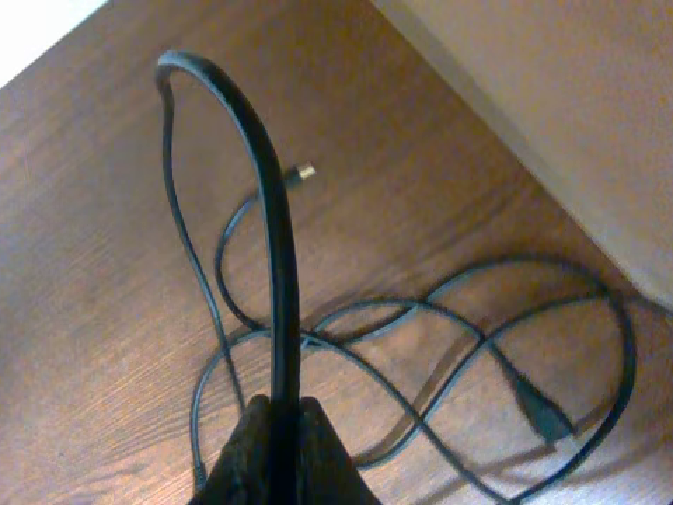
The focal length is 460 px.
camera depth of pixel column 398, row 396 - 32.8 cm
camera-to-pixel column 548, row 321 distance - 32.8 cm
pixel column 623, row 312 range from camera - 32.2 cm
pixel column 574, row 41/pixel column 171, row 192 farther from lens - pixel column 171, row 192
